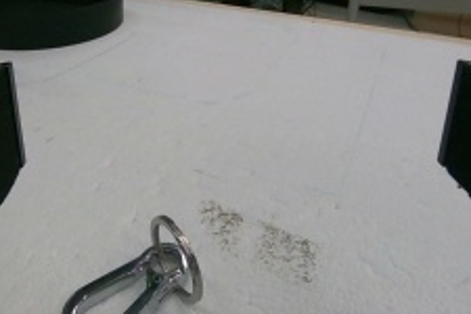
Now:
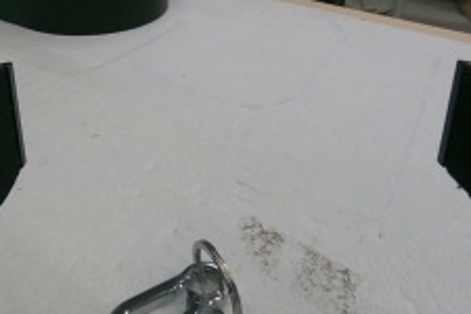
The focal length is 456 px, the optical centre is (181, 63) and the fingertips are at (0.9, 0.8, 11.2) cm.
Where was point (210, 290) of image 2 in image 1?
[170, 270]
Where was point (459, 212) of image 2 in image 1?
[409, 180]
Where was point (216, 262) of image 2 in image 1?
[175, 235]
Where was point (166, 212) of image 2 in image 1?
[124, 203]
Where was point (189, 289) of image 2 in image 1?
[149, 270]
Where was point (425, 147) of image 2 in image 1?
[377, 128]
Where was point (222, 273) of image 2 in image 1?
[182, 245]
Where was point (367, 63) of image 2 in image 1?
[318, 59]
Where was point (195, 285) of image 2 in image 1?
[155, 266]
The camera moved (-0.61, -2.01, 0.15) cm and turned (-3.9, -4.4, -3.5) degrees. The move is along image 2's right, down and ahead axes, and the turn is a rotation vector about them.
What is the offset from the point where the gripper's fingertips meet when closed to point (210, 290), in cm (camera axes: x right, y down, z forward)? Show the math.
Match in image 1: (170, 270)
Lens distortion: small
Without the rotation = (170, 270) rotated by (3.9, 4.4, 3.5) degrees = (194, 234)
Disparity in y = 234 - 290 = -56 px
Pixels from centre = 234 - 63 = 171 px
Depth = (focal length * move down - pixels from centre * move ahead) / disparity = (456 * (-2.01) - 171 * 0.15) / (-56) = (-916.56 - 25.65) / (-56) = -942.21 / (-56) = 16.8 cm
Right of the camera = (x - centre x) * depth / focal length = (210 - 181) * 16.8 / 456 = 1.1 cm
Down from the camera = (y - centre y) * depth / focal length = (290 - 63) * 16.8 / 456 = 8.4 cm
Offset = (right, down, depth) - fingertips = (1.1, 8.4, 16.8) - (0.9, 0.8, 11.2) = (0.2, 7.6, 5.6) cm
Between the fingers? no
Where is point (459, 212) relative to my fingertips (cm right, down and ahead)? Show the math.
Match in image 1: (409, 180)
Lens distortion: small
Without the rotation = (409, 180) rotated by (3.9, 4.4, 3.5) degrees = (443, 167)
Disparity in y = 167 - 212 = -45 px
Pixels from centre = 167 - 63 = 104 px
Depth = (focal length * move down - pixels from centre * move ahead) / disparity = (456 * (-2.01) - 104 * 0.15) / (-45) = (-916.56 - 15.6) / (-45) = -932.16 / (-45) = 20.7 cm
Right of the camera ≈ 12.8 cm
Down from the camera ≈ 6.8 cm
Offset = (right, down, depth) - fingertips = (12.8, 6.8, 20.7) - (0.9, 0.8, 11.2) = (11.9, 6.0, 9.5) cm
Between the fingers? no
